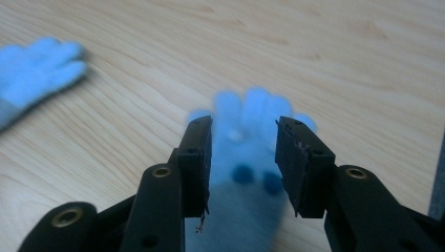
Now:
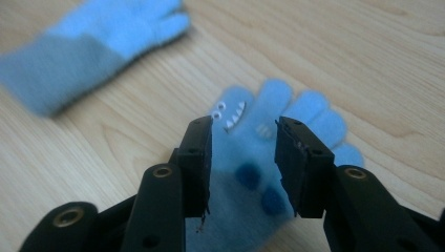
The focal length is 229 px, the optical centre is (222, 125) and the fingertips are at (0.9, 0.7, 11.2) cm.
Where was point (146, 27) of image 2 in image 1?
[42, 76]
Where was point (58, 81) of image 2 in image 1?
out of view
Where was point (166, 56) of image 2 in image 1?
[65, 99]
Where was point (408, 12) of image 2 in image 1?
[289, 41]
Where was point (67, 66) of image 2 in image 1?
out of view
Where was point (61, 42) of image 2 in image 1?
out of view
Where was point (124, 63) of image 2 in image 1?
[19, 112]
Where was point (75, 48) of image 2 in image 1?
out of view
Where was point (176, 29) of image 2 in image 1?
[71, 76]
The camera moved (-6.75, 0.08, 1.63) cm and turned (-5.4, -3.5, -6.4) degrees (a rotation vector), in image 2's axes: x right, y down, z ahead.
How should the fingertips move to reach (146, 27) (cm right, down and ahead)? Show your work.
Same point in image 1: (42, 76)
Lens distortion: small
Corrected for the turn = (42, 76) rotated by (5.4, 3.5, 6.4) degrees = (66, 37)
Shift in x = 66 - 146 = -80 px
Pixels from centre = 66 - 222 = -156 px
Depth = (focal length * move right - pixels from centre * move ahead) / shift = (229 * (-6.75) - (-156) * 1.63) / (-80) = (-1545.75 - (-254.28)) / (-80) = -1291.47 / (-80) = 16.1 cm
Right of the camera = (x - centre x) * depth / focal length = (146 - 222) * 16.1 / 229 = -5.3 cm
Down from the camera = (y - centre y) * depth / focal length = (27 - 125) * 16.1 / 229 = -6.9 cm
From the fingertips = (right, down, depth) - fingertips = (-5.3, -6.9, 16.1) - (0.9, 0.7, 11.2) = (-6.2, -7.6, 4.9) cm
Would the fingertips close on that exact spot? no
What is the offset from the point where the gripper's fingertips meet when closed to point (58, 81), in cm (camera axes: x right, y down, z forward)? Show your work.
Same point in image 1: out of view, so can't triangulate
Depth by eye ≈ 13.8 cm
Right of the camera = (x - centre x) * depth / focal length = (58 - 222) * 13.8 / 229 = -9.9 cm
Down from the camera = (y - centre y) * depth / focal length = (81 - 125) * 13.8 / 229 = -2.7 cm
From the fingertips = (right, down, depth) - fingertips = (-9.9, -2.7, 13.8) - (0.9, 0.7, 11.2) = (-10.8, -3.4, 2.6) cm
Would the fingertips close on that exact spot? no
